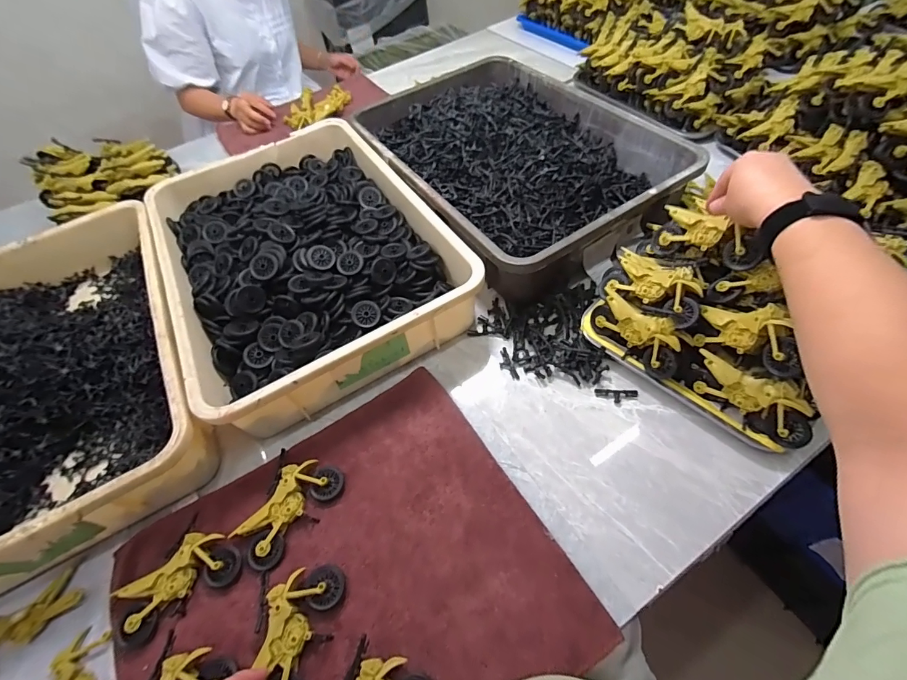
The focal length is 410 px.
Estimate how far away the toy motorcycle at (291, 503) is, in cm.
44.3
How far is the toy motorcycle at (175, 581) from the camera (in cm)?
41.5
